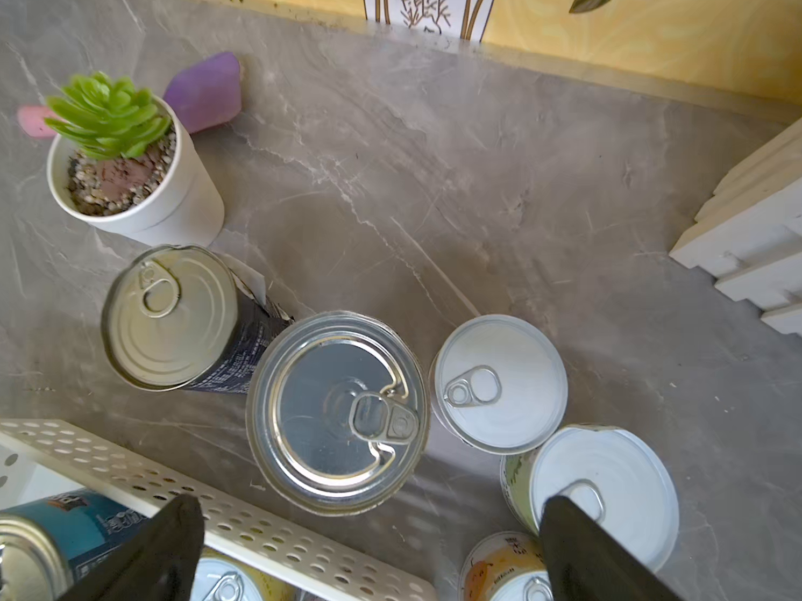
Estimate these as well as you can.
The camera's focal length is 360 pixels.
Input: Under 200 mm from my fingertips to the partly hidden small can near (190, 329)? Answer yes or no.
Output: yes
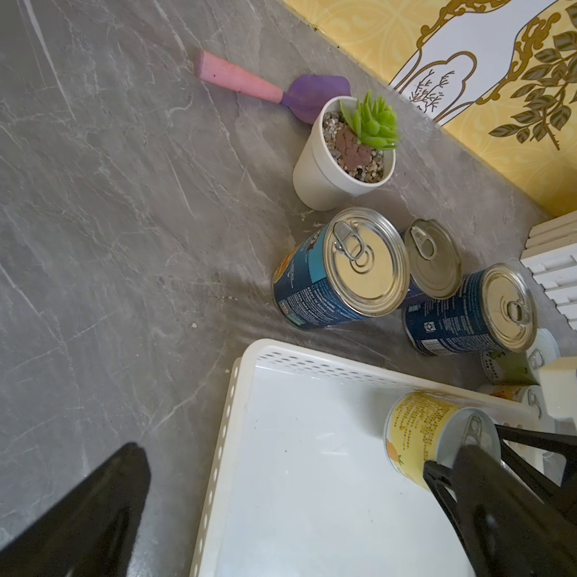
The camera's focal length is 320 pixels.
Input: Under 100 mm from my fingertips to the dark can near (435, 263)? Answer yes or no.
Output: no
